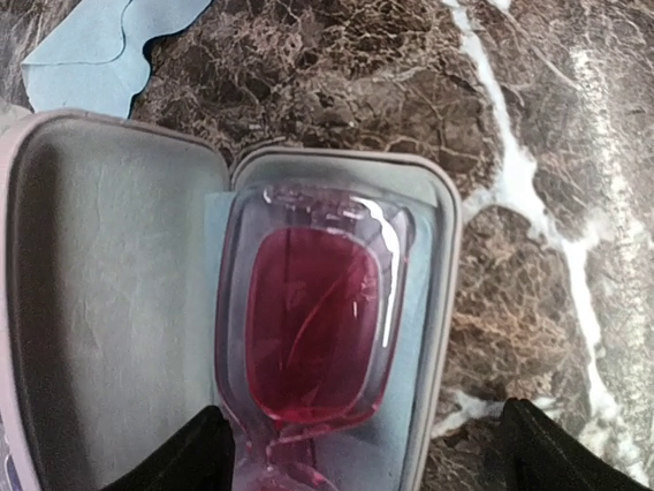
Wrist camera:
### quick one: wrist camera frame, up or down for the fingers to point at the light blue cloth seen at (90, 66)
up

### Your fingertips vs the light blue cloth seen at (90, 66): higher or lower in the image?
lower

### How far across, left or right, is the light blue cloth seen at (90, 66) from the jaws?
0.141 m to the left

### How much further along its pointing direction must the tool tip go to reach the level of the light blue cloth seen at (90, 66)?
0.114 m

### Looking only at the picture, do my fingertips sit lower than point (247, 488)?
no

